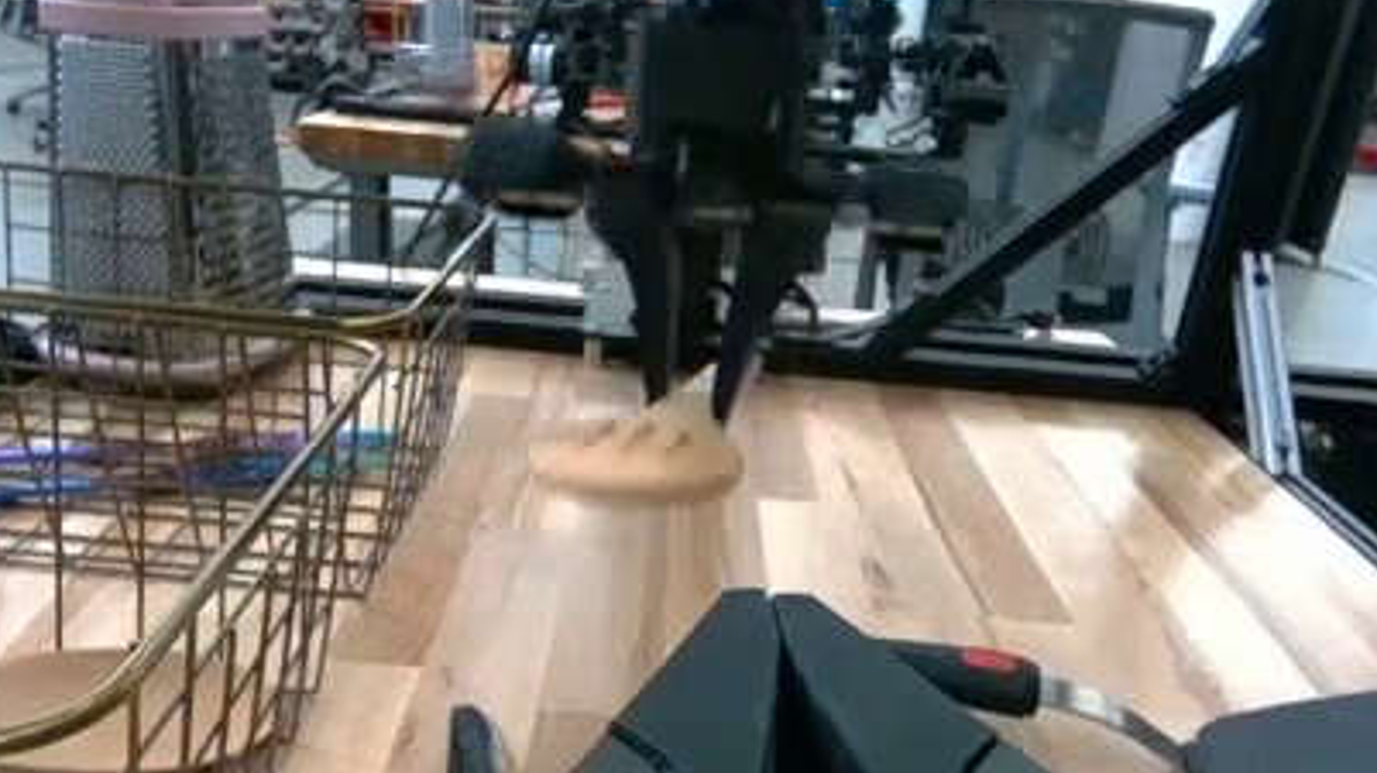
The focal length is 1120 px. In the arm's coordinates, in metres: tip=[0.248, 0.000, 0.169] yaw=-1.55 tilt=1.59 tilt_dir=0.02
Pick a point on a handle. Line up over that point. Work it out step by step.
Handle: pixel (990, 681)
Where the gripper would land: below the picture
Gap right in the picture ≈ 0.112 m
Gap up in the picture ≈ 0.248 m
Picture right, in the arm's axes = (cos(yaw), sin(yaw)) = (cos(-1.55), sin(-1.55)) = (0.021, -1.000)
Picture up, in the arm's axes = (-sin(yaw), cos(yaw)) = (1.000, 0.021)
Move = gap right × picture right + gap up × picture up = 0.112 × (0.021, -1.000) + 0.248 × (1.000, 0.021) = (0.250, -0.107) m
New position = tip + move = (0.248, 0.000) + (0.250, -0.107) = (0.498, -0.107) m
Length of the move = √(0.250² + (-0.107)²) = 0.272 m
Already lined up (within 0.02 m)? 0.272 ≥ 0.02, so no
